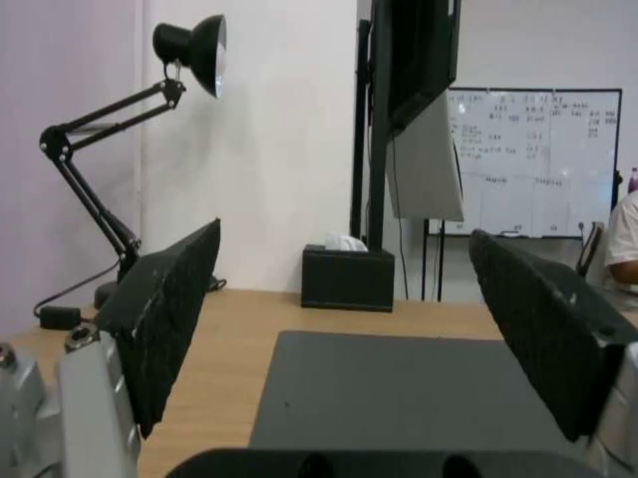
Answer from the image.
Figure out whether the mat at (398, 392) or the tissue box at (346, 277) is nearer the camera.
the mat
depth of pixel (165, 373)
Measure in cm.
8.9 centimetres
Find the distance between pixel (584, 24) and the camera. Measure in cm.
268.6 centimetres
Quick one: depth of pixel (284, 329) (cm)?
57.4 centimetres
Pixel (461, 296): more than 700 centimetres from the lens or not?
no
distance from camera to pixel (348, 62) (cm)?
80.8 centimetres
